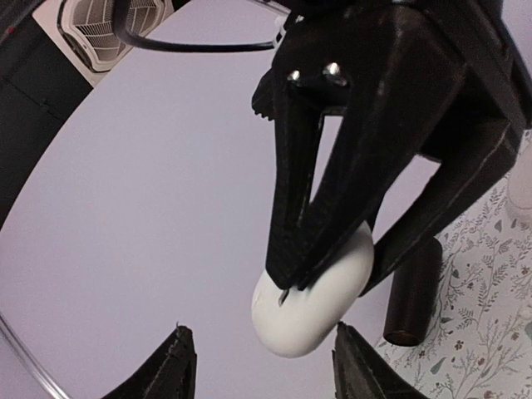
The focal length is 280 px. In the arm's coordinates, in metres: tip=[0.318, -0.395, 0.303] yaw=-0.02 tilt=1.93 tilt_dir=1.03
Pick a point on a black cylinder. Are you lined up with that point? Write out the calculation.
Black cylinder: pixel (414, 286)
Where the gripper would land if lowered vertically: (267, 340)
Offset right in the image ≈ 0.121 m
Offset up in the image ≈ 0.355 m
Image right, in the arm's axes = (cos(yaw), sin(yaw)) = (cos(-0.02), sin(-0.02)) = (1.000, -0.020)
Image up, in the arm's axes = (-sin(yaw), cos(yaw)) = (0.020, 1.000)
Move = offset right × image right + offset up × image up = 0.121 × (1.000, -0.020) + 0.355 × (0.020, 1.000) = (0.128, 0.353) m
New position = tip + move = (0.318, -0.395) + (0.128, 0.353) = (0.446, -0.042) m
Distance to move = √(0.128² + 0.353²) = 0.375 m
Lined up (within 0.02 m)? 0.375 ≥ 0.02, so no
